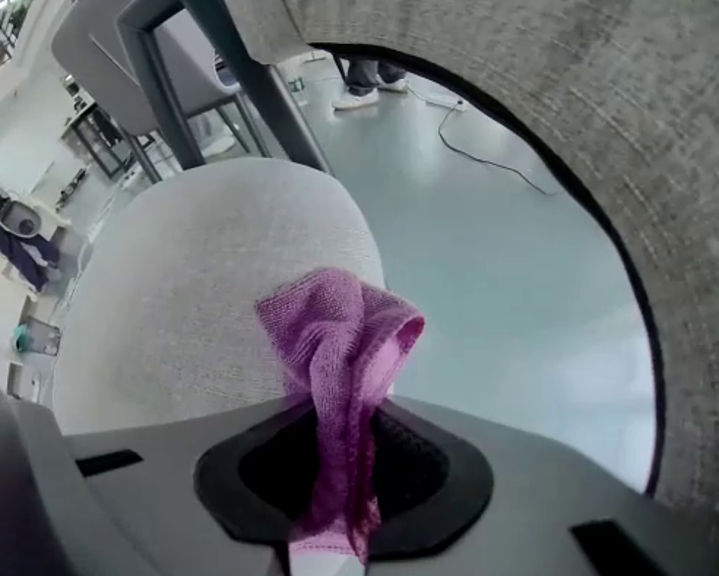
camera range to the cloth near (339,354) = 3.4 inches
pixel (177,363) depth value = 4.6 inches
est. distance pixel (177,363) to the cloth near (339,354) = 4.7 inches
pixel (379,408) distance to camera = 3.3 inches
pixel (452,255) camera distance = 23.2 inches
z offset pixel (408,92) from pixel (307,288) = 37.6 inches
pixel (187,379) distance from viewpoint = 4.4 inches
